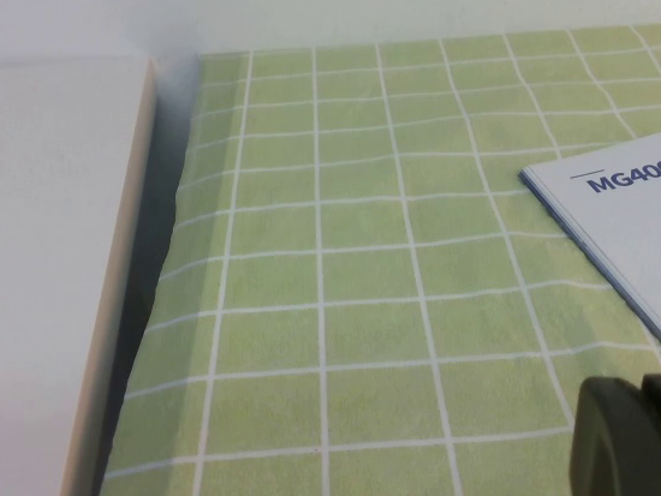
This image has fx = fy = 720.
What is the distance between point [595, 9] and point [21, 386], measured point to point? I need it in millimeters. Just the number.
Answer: 505
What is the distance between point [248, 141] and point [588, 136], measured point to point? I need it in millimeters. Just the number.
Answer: 224
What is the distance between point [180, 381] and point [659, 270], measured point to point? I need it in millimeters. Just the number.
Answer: 238
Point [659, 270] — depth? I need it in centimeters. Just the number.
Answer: 36
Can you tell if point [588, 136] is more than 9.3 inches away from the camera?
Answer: yes
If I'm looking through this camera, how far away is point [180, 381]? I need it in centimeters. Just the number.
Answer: 33
